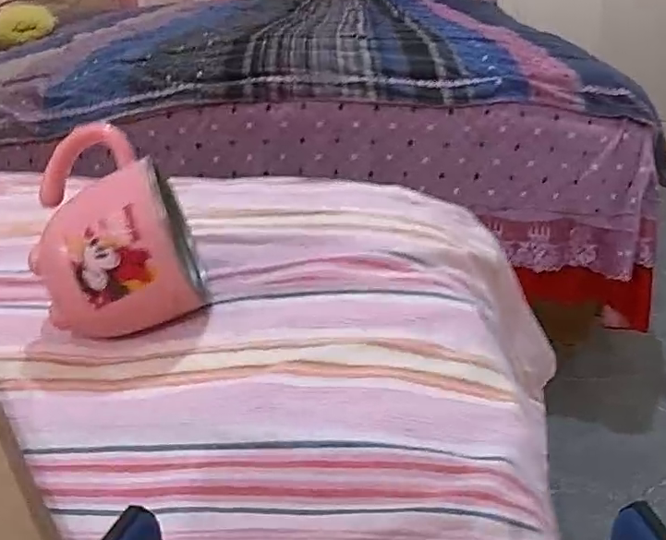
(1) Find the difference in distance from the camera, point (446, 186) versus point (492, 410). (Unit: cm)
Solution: 59.2 centimeters farther.
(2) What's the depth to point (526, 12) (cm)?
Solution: 190.4 centimeters or so.
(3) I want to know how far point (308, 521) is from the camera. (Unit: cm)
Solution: 16.8 centimeters, roughly.
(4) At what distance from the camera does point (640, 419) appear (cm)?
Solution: About 86.1 centimeters.
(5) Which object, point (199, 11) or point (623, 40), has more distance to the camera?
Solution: It would be point (623, 40).
